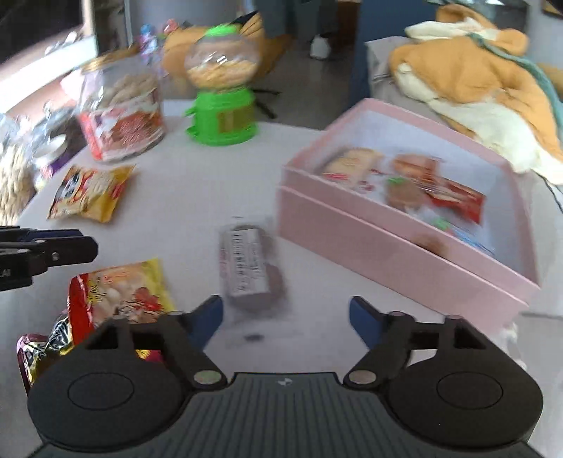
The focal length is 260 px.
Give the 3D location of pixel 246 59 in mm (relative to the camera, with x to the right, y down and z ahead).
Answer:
(-43, -198, 240)

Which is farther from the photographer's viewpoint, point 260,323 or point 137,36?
point 137,36

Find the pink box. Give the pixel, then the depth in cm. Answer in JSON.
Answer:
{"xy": [398, 252], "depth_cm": 15.5}

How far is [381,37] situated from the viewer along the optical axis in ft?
3.167

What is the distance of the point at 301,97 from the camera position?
179.2 centimetres

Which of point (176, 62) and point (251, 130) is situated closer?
point (251, 130)

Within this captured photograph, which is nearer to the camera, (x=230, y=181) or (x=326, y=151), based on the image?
(x=326, y=151)

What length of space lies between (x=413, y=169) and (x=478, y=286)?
0.484 feet

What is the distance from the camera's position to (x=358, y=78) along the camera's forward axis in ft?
3.921

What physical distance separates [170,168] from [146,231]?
3.72 inches

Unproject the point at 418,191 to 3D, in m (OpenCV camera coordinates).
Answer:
(0.121, -0.042, 0.213)

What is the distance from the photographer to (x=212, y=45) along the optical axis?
22.5 cm

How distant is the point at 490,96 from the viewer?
500mm

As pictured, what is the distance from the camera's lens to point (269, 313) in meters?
0.167

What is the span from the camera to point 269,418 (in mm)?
43

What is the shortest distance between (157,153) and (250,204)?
16.1 centimetres

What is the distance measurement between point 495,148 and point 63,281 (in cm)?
79.2

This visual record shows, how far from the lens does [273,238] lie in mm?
209

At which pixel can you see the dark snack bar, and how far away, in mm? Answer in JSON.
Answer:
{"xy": [248, 266], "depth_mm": 186}
